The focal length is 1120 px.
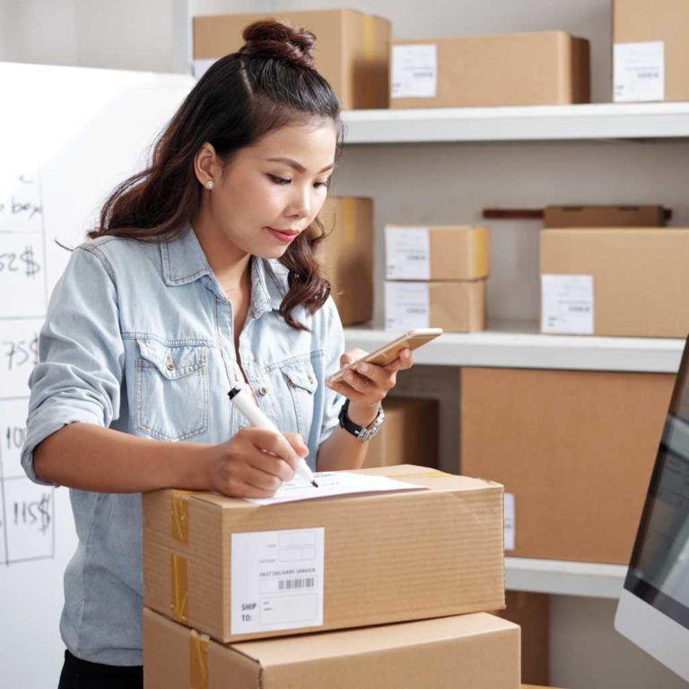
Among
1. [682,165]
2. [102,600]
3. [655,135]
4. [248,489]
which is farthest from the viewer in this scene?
[682,165]

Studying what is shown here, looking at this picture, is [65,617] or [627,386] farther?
[627,386]

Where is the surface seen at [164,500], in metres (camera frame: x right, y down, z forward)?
(-0.16, 0.13, 0.97)

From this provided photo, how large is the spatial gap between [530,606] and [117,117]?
4.62ft

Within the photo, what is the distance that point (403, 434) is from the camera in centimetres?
241

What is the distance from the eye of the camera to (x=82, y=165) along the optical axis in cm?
199

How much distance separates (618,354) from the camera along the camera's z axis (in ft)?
6.99

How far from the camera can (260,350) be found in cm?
129

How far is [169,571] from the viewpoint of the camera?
97 centimetres

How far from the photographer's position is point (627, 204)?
253cm

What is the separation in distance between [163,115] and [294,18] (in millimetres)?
384

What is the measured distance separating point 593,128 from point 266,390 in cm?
114

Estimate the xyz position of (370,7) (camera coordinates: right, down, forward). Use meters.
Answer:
(0.06, -0.82, 2.71)

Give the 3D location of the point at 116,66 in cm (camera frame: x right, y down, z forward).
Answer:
(-57, -70, 281)

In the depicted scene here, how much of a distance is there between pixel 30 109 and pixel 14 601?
0.84 m

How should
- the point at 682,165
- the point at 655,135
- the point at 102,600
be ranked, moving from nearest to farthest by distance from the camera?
the point at 102,600 → the point at 655,135 → the point at 682,165

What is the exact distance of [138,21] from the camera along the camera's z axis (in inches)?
110

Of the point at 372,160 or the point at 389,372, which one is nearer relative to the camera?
the point at 389,372

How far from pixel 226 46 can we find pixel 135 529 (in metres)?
1.41

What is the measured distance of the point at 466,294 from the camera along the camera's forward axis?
226 cm

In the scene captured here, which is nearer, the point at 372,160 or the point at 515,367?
the point at 515,367

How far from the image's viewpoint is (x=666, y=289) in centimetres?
211

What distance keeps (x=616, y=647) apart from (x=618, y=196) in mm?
1070
